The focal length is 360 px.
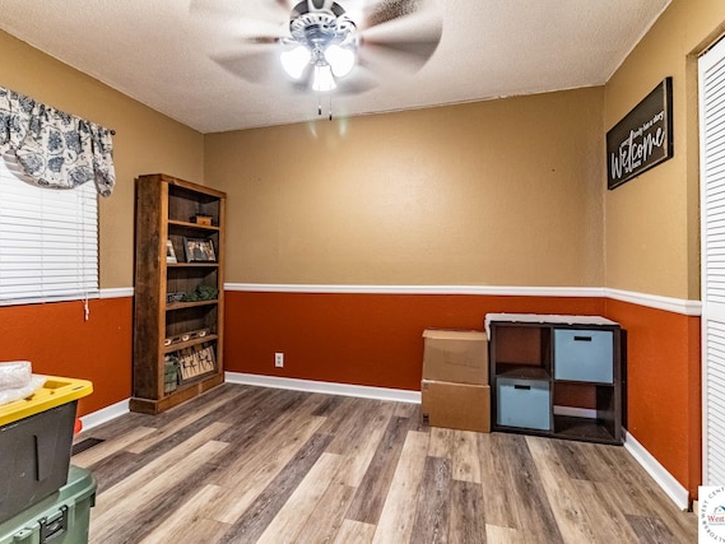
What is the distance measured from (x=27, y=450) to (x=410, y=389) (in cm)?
246

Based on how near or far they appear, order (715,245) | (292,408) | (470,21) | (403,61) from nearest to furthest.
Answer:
(715,245), (470,21), (403,61), (292,408)

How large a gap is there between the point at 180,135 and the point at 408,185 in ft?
7.03

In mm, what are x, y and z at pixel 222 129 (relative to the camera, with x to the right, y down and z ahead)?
(-1367, -1388, 3506)

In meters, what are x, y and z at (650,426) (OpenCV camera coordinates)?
(1.58, 0.85, 2.05)

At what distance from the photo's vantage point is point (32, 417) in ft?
3.61

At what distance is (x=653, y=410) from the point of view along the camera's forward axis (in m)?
2.03

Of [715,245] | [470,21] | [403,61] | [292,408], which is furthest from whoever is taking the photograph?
[292,408]

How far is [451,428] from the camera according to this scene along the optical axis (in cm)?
255

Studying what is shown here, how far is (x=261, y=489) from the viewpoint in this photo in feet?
5.99

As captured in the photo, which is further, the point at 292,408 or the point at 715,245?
the point at 292,408

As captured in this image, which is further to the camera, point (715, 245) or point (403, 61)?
point (403, 61)

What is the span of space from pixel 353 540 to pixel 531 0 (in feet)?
8.63

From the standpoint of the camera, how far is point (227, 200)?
3.54 metres

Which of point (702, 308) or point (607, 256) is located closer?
point (702, 308)

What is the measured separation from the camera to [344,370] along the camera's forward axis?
3.21 m

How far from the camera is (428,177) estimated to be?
3.02m

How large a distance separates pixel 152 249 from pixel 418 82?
92.3 inches

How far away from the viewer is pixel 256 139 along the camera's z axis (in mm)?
3445

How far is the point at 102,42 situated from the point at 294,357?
263 centimetres

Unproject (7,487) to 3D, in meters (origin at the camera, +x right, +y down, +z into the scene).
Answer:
(-1.05, 0.64, 1.04)

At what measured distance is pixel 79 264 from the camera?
8.00ft

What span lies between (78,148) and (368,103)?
2.09 metres
